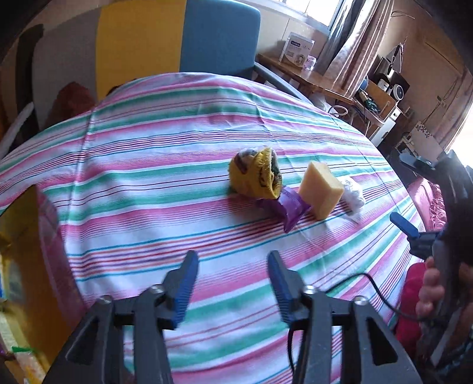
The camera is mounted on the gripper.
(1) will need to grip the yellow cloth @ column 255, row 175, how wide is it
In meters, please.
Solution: That'd be about 0.063 m.
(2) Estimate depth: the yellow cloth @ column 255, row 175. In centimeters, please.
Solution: 20.5 cm.
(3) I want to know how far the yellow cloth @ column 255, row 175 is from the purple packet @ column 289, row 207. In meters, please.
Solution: That's roughly 0.056 m.
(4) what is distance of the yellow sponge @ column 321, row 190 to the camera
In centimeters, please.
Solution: 21.8 cm or so.
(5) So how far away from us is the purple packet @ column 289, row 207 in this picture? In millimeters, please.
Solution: It's about 209 mm away.
